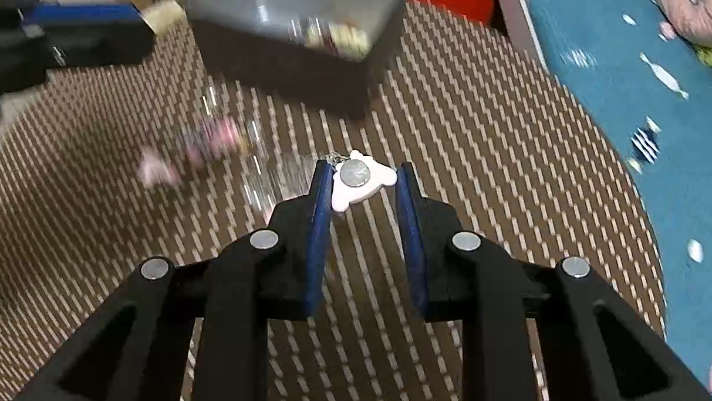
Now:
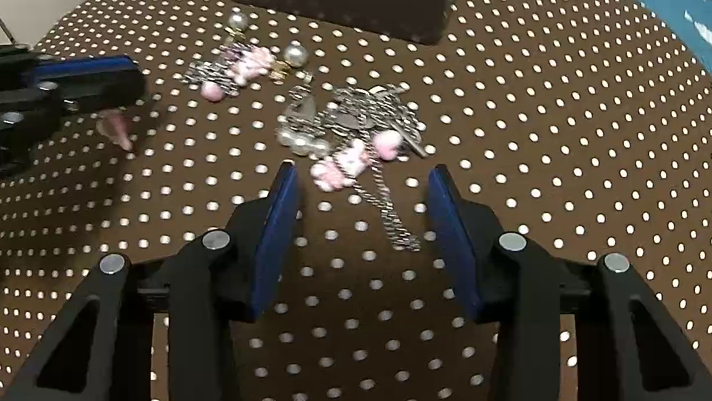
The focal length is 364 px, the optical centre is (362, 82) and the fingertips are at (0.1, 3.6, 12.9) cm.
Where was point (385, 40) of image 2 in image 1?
[322, 115]
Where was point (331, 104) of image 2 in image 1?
[280, 168]
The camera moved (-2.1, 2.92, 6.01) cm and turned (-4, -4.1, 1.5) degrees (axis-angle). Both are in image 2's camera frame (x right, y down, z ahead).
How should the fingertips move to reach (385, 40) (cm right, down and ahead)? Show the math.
In image 1: (322, 115)
Lens distortion: small
With the camera's turn undone = (322, 115) rotated by (4, 4.1, -1.5) degrees = (349, 90)
Disparity in y = 90 - 40 = 50 px
Pixels from centre = 90 - 82 = 8 px
Depth = (focal length · move down - pixels from centre · move ahead) / disparity = (364 · 2.92 - 8 · 6.01) / 50 = (1062.88 - 48.08) / 50 = 1014.8 / 50 = 20.3 cm
Right of the camera = (x - centre x) · depth / focal length = (385 - 362) · 20.3 / 364 = 1.3 cm
Down from the camera = (y - centre y) · depth / focal length = (40 - 82) · 20.3 / 364 = -2.3 cm
From the fingertips = (right, down, depth) - fingertips = (1.3, -2.3, 20.3) - (0.1, 3.6, 12.9) = (1.2, -5.9, 7.4) cm
Between the fingers? no
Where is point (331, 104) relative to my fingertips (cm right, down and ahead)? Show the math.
In image 1: (280, 168)
Lens distortion: too large to triangulate
Depth ≈ 16.9 cm
Right of the camera = (x - centre x) · depth / focal length = (331 - 362) · 16.9 / 364 = -1.4 cm
Down from the camera = (y - centre y) · depth / focal length = (104 - 82) · 16.9 / 364 = 1.0 cm
From the fingertips = (right, down, depth) - fingertips = (-1.4, 1.0, 16.9) - (0.1, 3.6, 12.9) = (-1.5, -2.6, 4.0) cm
Between the fingers? no
